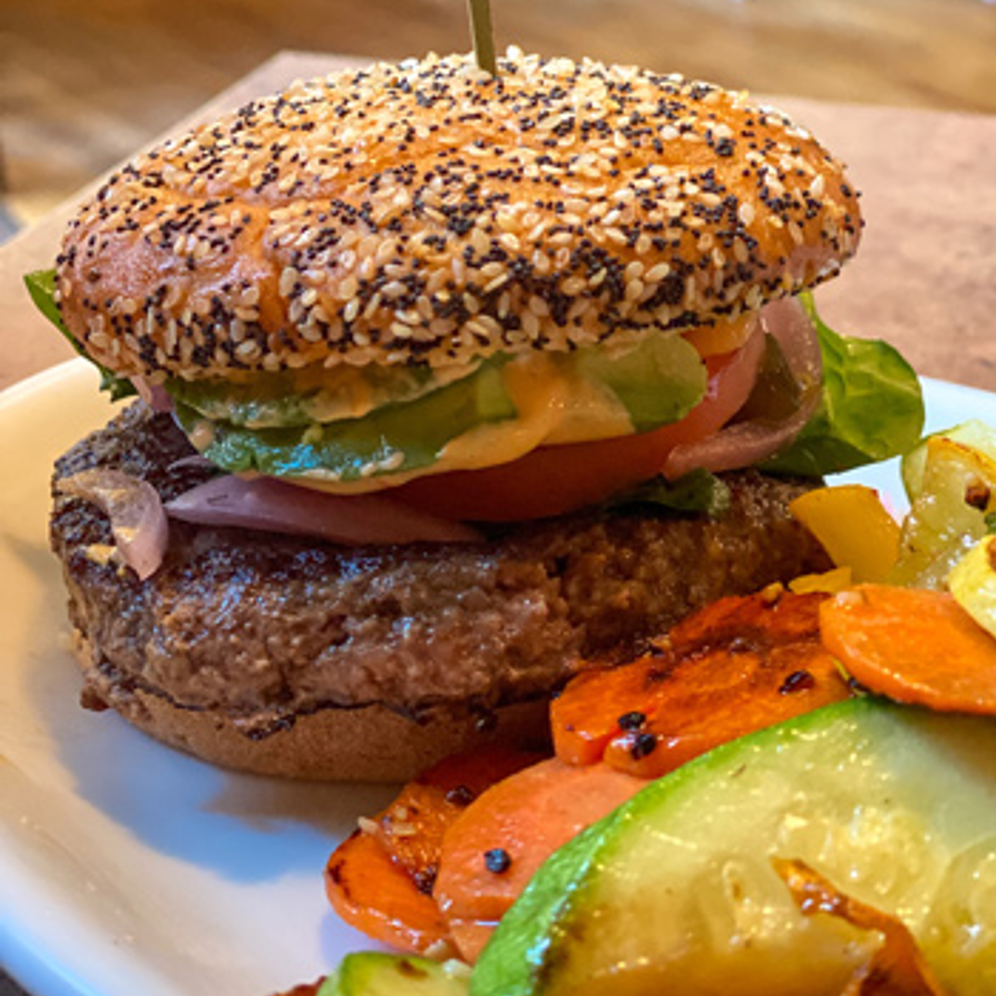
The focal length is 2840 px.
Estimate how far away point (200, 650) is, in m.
0.385
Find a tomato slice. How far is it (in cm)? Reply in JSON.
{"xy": [587, 462], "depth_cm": 40.3}
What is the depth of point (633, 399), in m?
0.398
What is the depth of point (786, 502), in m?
0.425
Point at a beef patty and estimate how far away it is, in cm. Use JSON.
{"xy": [382, 616], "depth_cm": 38.6}
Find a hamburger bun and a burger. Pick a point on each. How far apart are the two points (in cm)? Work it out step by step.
Hamburger bun: pixel (451, 220), depth ~ 38.6 cm
Burger: pixel (442, 399), depth ~ 39.0 cm
Difference across the image ~ 2.4 cm
Depth difference = 39.0 - 38.6 = 0.4 cm
Total distance = sqrt(difference across the image**2 + depth difference**2) = sqrt(2.4**2 + 0.4**2) = 2.4 cm
